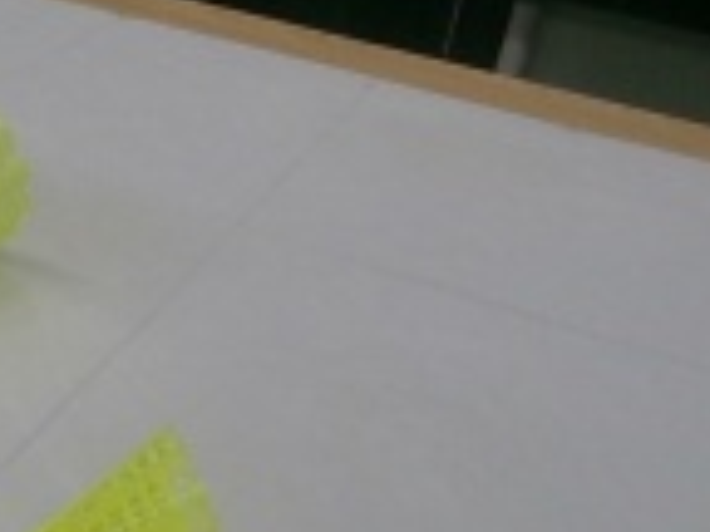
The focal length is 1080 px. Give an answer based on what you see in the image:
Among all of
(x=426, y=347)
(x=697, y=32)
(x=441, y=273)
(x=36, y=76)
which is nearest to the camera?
(x=426, y=347)

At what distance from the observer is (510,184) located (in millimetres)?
392

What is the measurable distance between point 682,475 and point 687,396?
3.6 cm

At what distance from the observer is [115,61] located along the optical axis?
0.429 m

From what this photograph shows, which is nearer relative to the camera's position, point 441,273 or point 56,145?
point 441,273

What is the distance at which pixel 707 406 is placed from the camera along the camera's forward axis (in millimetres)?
297

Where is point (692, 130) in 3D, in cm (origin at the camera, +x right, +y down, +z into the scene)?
(14.1, -5.7, 50.5)

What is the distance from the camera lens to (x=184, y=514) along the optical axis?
0.472 ft

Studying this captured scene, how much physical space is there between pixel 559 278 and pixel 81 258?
5.66 inches

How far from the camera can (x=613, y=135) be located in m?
0.451

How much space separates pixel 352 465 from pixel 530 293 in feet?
0.343

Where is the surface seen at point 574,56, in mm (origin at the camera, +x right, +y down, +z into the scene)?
(309, -304, 1694)

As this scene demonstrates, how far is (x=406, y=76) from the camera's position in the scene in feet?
1.600

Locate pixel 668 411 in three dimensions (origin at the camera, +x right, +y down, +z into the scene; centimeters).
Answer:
(7.8, 3.8, 29.2)

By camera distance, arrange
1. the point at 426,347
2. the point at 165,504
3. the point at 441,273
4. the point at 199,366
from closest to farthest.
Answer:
the point at 165,504
the point at 199,366
the point at 426,347
the point at 441,273

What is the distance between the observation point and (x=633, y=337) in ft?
1.048

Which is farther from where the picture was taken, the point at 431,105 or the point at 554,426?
the point at 431,105

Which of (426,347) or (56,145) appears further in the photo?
(56,145)

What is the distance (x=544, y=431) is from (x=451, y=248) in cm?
8.7

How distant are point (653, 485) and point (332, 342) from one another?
84mm

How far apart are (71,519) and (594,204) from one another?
0.276 meters

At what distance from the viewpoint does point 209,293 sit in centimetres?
29.6

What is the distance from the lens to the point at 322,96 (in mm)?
434
